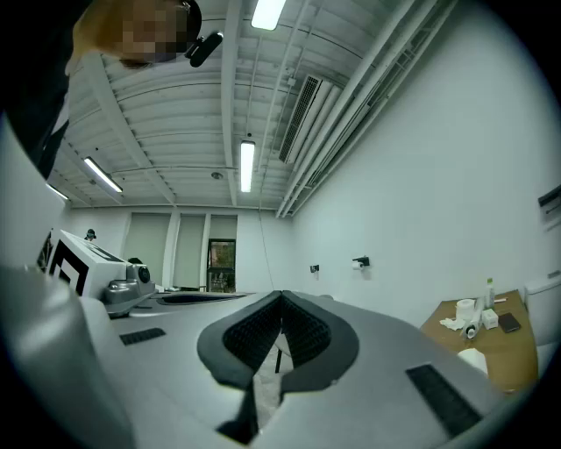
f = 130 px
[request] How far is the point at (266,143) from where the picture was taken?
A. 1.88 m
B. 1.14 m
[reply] A
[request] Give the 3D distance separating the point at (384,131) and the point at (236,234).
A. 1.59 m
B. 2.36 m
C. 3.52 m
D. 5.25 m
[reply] C
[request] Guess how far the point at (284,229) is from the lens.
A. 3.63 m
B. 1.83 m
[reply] A
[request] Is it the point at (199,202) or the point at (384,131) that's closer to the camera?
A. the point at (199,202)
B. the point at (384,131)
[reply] B
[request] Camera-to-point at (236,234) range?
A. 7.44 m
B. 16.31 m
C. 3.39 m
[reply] C
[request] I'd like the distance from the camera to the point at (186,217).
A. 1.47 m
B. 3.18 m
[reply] B
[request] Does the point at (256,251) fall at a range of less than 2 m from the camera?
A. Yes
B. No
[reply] B
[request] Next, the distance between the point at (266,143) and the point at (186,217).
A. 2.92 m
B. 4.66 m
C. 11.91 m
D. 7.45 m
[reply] A
